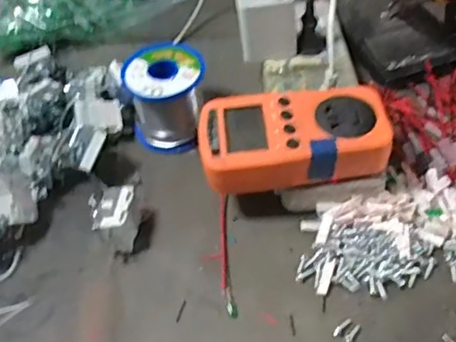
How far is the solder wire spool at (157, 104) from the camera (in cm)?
45.2
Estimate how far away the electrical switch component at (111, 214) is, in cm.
39.1
